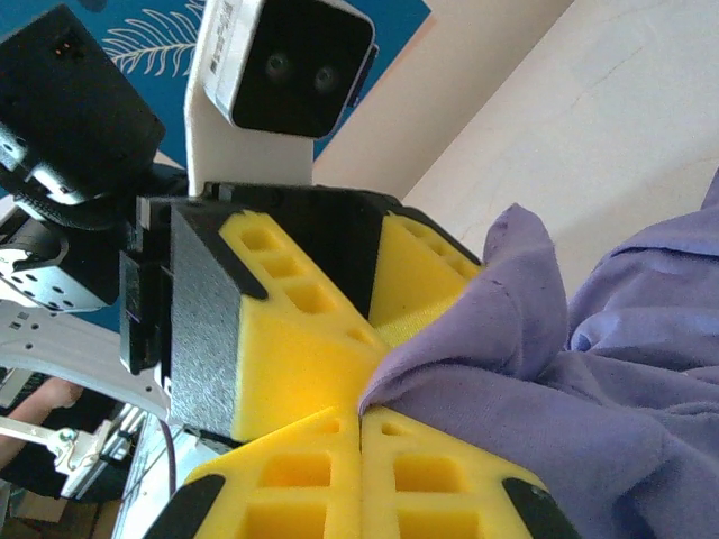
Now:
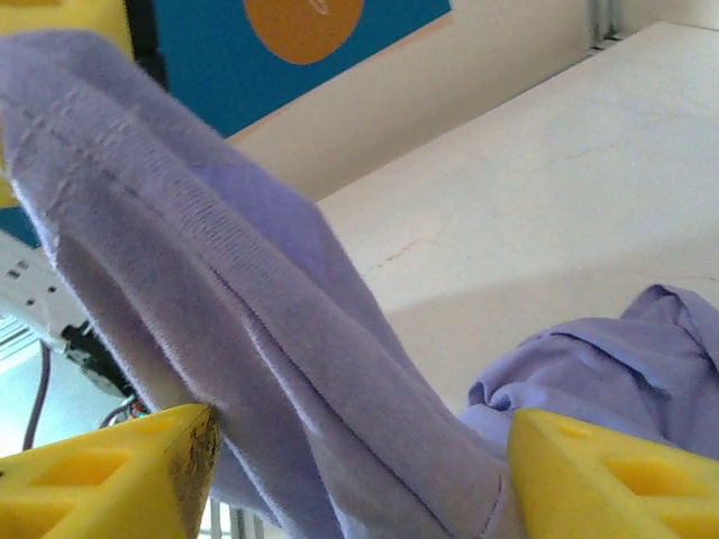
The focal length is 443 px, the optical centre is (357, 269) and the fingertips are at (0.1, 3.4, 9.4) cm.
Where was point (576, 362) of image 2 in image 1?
[651, 273]
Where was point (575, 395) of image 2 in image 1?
[654, 306]
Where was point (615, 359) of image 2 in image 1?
[692, 254]
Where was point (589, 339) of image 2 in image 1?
[657, 245]
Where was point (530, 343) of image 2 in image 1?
[595, 271]
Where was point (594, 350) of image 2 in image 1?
[667, 253]
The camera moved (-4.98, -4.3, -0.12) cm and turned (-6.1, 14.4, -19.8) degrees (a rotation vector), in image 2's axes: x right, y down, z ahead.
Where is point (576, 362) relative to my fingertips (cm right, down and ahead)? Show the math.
In image 1: (651, 273)
Lens distortion: small
With the camera's turn undone = (651, 273) rotated by (6.1, -14.4, 19.8) degrees = (503, 299)
Shift in x = 503 − 576 = -73 px
Pixels from centre = 503 − 357 = 146 px
Depth = (focal length × move right − pixels from centre × move ahead) / shift = (443 × (-4.98) − 146 × (-0.12)) / (-73) = (-2206.14 − (-17.52)) / (-73) = -2188.62 / (-73) = 30.0 cm
Right of the camera ≈ 15.0 cm
Down from the camera ≈ 6.3 cm
From the fingertips = (right, down, depth) − fingertips = (15.0, 6.3, 30.0) − (0.1, 3.4, 9.4) = (14.9, 2.9, 20.6) cm
Would closing now pinch that exact spot? no
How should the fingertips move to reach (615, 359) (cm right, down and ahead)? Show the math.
In image 1: (692, 254)
Lens distortion: small
With the camera's turn undone = (692, 254) rotated by (6.1, -14.4, 19.8) degrees = (539, 294)
Shift in x = 539 − 615 = -76 px
Pixels from centre = 539 − 357 = 182 px
Depth = (focal length × move right − pixels from centre × move ahead) / shift = (443 × (-4.98) − 182 × (-0.12)) / (-76) = (-2206.14 − (-21.84)) / (-76) = -2184.3 / (-76) = 28.7 cm
Right of the camera ≈ 16.9 cm
Down from the camera ≈ 5.9 cm
From the fingertips = (right, down, depth) − fingertips = (16.9, 5.9, 28.7) − (0.1, 3.4, 9.4) = (16.8, 2.5, 19.3) cm
Would closing now pinch that exact spot? no
